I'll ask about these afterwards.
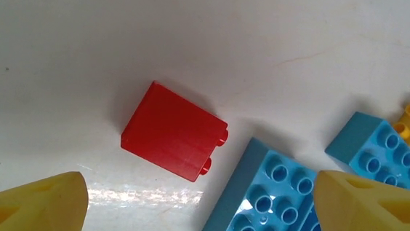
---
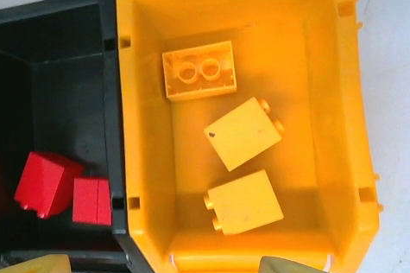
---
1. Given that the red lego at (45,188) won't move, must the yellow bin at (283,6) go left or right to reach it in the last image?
left
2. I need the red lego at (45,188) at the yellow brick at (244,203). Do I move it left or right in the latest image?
right
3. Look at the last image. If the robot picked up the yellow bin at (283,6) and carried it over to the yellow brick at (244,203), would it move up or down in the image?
down
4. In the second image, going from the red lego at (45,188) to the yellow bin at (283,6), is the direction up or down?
up
